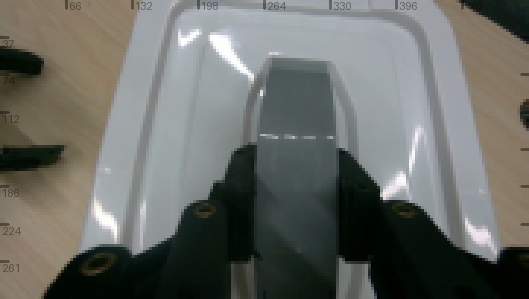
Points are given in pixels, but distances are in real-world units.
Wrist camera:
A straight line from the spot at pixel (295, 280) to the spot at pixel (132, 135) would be eight centimetres long.
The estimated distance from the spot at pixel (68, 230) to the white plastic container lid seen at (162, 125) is eighteen centimetres.
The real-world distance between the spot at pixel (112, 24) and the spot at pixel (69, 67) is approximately six centimetres.
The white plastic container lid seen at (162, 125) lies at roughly twelve centimetres from the camera.
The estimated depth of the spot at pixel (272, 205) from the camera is eight centimetres.
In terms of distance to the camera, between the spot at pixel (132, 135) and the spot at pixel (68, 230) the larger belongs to the spot at pixel (68, 230).
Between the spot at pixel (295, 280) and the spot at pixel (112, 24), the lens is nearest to the spot at pixel (295, 280).
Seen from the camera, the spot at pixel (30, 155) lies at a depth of twenty-two centimetres.
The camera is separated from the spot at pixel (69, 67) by twenty-seven centimetres.
